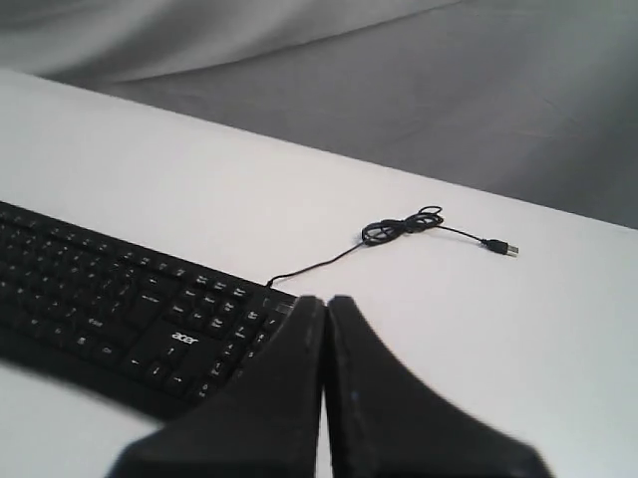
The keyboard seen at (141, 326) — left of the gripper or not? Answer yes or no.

Yes

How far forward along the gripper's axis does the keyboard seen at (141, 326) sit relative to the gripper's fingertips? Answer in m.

0.248 metres

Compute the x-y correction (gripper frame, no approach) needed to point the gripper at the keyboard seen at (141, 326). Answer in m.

Left: 0.143 metres, down: 0.148 metres

